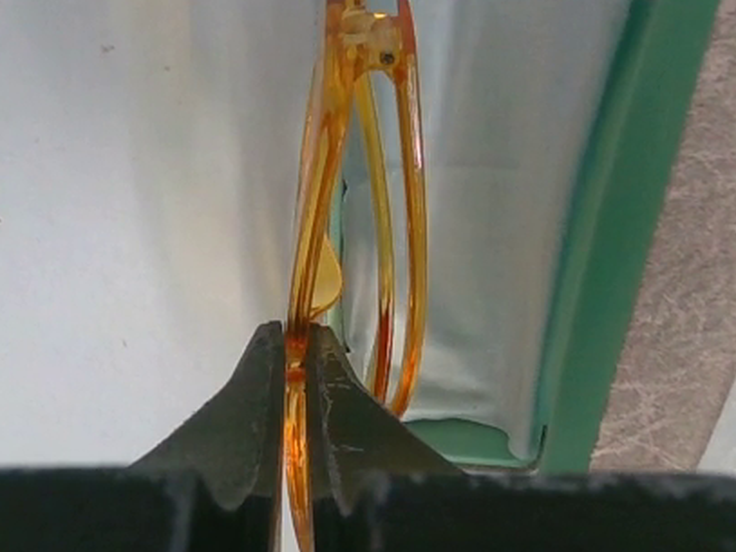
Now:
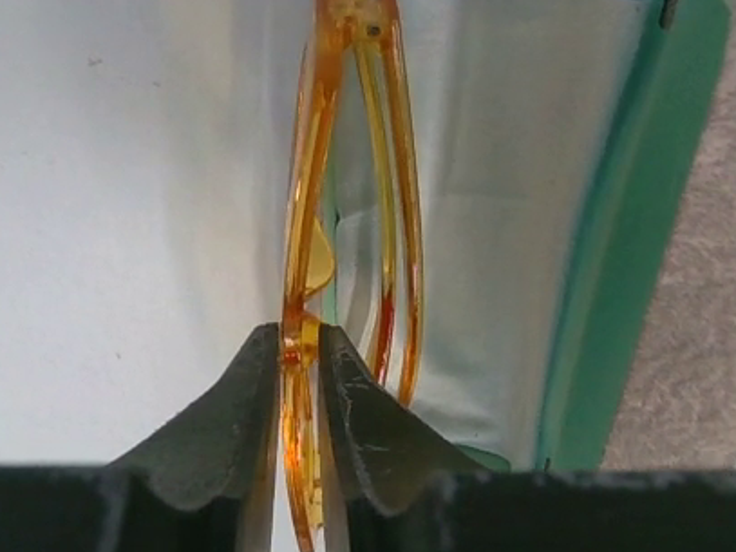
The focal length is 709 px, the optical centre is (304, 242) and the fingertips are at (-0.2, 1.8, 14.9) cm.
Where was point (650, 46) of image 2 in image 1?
[637, 15]
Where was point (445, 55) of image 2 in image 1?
[445, 30]
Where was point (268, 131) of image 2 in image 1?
[266, 108]
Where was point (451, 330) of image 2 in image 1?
[449, 301]
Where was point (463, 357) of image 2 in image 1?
[462, 328]
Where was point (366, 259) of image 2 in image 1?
[368, 229]
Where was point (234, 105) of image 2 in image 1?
[234, 85]
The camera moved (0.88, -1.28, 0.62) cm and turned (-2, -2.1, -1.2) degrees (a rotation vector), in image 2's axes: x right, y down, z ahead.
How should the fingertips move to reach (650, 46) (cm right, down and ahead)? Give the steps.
In image 1: (637, 15)
Lens distortion: small
Without the rotation = (637, 15) rotated by (2, 2.1, 1.2) degrees = (679, -10)
Parallax in y = -10 - 46 = -56 px
Pixels from centre = -10 - 242 = -252 px
Depth = (focal length · move down - pixels from centre · move ahead) / parallax = (709 · (-1.28) - (-252) · 0.62) / (-56) = (-907.52 - (-156.24)) / (-56) = -751.28 / (-56) = 13.4 cm
Right of the camera = (x - centre x) · depth / focal length = (650 - 304) · 13.4 / 709 = 6.5 cm
Down from the camera = (y - centre y) · depth / focal length = (46 - 242) · 13.4 / 709 = -3.7 cm
From the fingertips = (right, down, depth) - fingertips = (6.5, -3.7, 13.4) - (-0.2, 1.8, 14.9) = (6.7, -5.5, -1.5) cm
Between the fingers? no
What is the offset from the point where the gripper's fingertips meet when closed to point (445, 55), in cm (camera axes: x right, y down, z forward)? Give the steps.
In image 1: (445, 30)
Lens distortion: small
Without the rotation = (445, 30) rotated by (2, 2.1, 1.2) degrees = (479, 4)
Parallax in y = 4 - 55 = -51 px
Pixels from centre = 4 - 242 = -238 px
Depth = (focal length · move down - pixels from centre · move ahead) / parallax = (709 · (-1.28) - (-238) · 0.62) / (-51) = (-907.52 - (-147.56)) / (-51) = -759.96 / (-51) = 14.9 cm
Right of the camera = (x - centre x) · depth / focal length = (445 - 304) · 14.9 / 709 = 3.0 cm
Down from the camera = (y - centre y) · depth / focal length = (55 - 242) · 14.9 / 709 = -3.9 cm
From the fingertips = (right, down, depth) - fingertips = (3.0, -3.9, 14.9) - (-0.2, 1.8, 14.9) = (3.2, -5.7, 0.0) cm
Between the fingers? no
